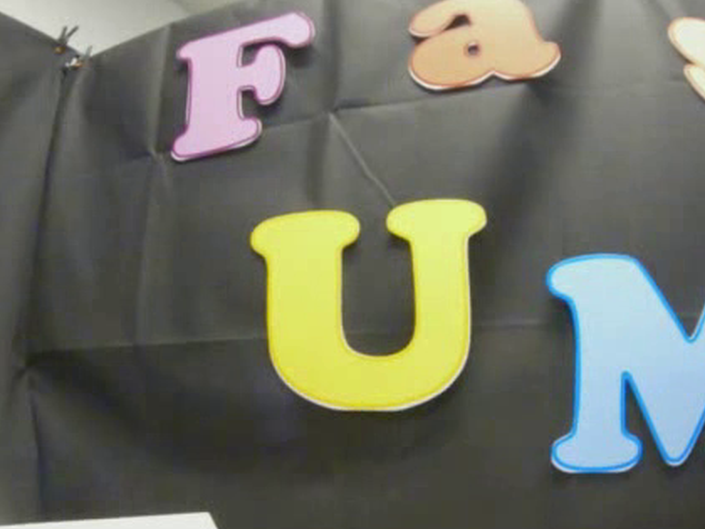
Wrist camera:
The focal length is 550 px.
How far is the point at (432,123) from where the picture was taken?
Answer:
820 mm
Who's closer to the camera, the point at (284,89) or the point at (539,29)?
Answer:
The point at (539,29)
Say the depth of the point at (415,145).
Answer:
818 mm
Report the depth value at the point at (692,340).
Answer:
594 mm
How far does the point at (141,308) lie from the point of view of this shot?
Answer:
856 mm
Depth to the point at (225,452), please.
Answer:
745 mm
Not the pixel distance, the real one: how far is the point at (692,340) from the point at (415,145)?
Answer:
507 mm
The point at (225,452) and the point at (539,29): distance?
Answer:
944 mm
